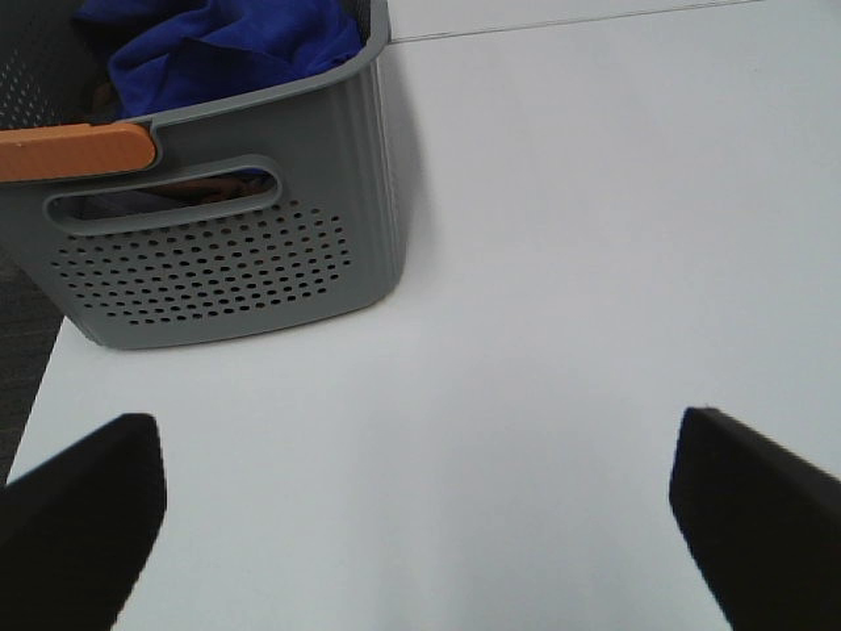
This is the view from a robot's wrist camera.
Can you see the grey perforated basket? Yes or no? yes
